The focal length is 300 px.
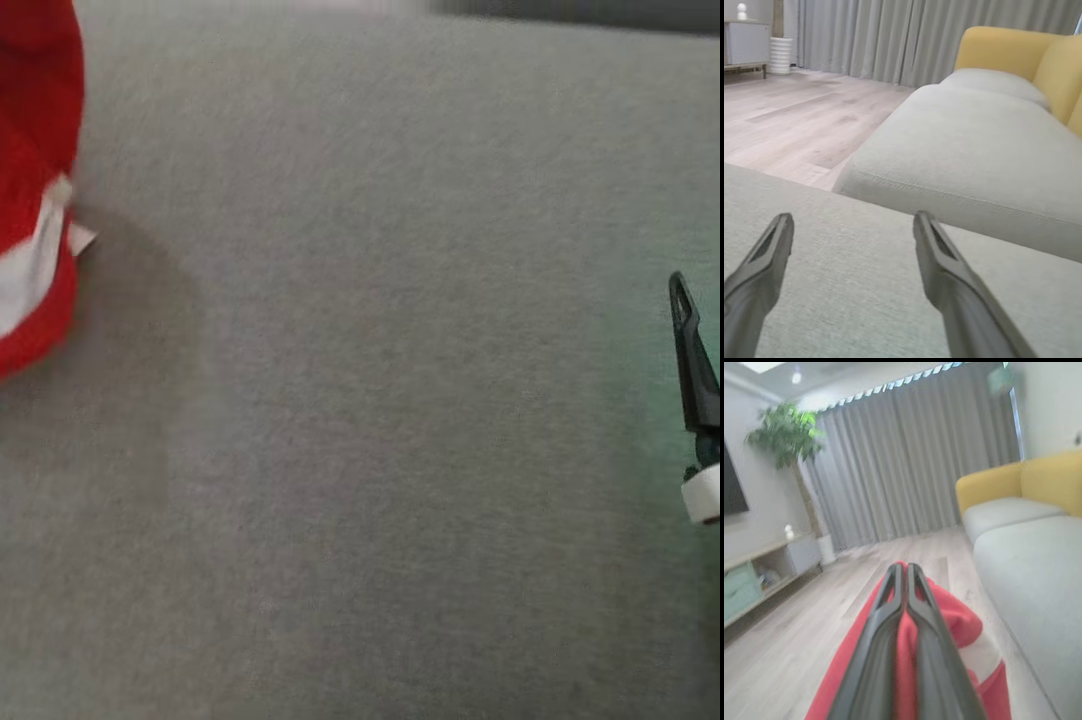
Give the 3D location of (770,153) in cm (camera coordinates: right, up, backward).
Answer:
(-60.4, 12.0, -130.5)

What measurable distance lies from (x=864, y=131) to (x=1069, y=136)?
116.6cm

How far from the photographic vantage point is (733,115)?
1.688 meters

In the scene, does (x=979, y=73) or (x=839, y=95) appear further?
(x=839, y=95)

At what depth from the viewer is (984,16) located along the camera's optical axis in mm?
3223

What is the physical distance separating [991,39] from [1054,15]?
3.332 ft

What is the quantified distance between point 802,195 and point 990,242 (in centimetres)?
21.1

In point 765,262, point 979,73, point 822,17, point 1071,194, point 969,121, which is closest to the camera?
point 765,262

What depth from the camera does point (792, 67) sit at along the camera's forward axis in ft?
12.092

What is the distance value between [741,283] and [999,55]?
2.783 meters

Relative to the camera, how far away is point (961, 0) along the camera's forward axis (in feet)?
10.520

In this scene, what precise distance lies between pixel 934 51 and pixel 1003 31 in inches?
39.19

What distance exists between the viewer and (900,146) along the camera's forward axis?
23.15 inches

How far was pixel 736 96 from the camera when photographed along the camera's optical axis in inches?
81.86

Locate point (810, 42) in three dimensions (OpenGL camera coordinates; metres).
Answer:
(-1.126, 1.682, -3.618)

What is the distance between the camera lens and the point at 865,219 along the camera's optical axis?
0.988 feet

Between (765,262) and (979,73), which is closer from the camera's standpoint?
(765,262)

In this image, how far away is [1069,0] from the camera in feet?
10.001

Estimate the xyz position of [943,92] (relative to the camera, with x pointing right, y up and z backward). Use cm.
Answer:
(14.3, 32.1, -117.5)

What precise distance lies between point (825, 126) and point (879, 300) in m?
1.679

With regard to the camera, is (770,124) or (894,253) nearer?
(894,253)

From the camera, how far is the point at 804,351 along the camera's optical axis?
0.154 meters

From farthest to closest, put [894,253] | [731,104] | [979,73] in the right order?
[979,73]
[731,104]
[894,253]
